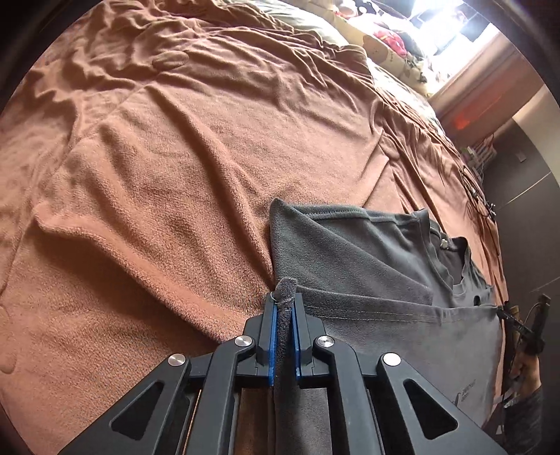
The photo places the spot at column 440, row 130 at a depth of 69cm.
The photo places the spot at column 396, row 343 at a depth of 14cm.
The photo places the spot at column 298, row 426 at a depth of 9cm.
